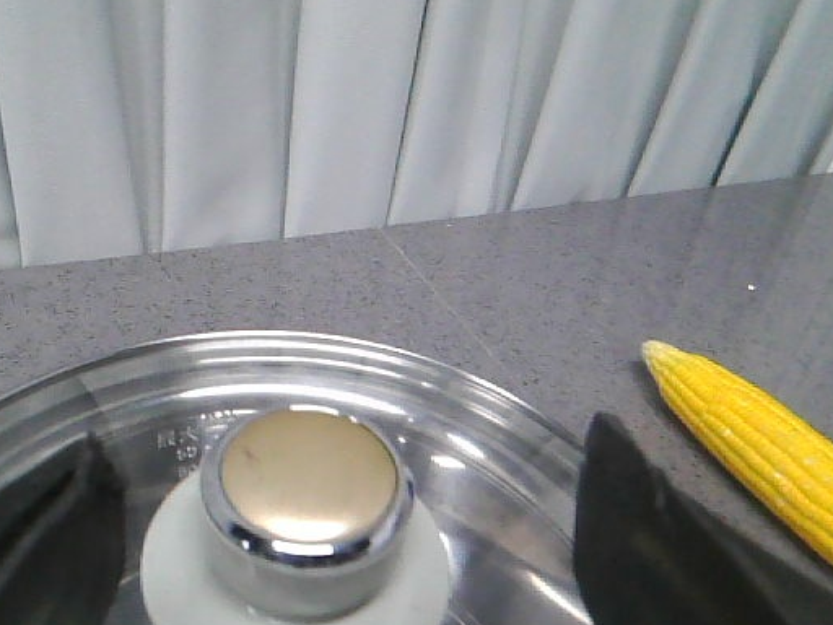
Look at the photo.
(1) 0.02 m wide hole, the metal knob pass or not
Solution: No.
(2) Tell me how far into the scene the corn sits, measured from the camera.
Solution: 0.411 m.
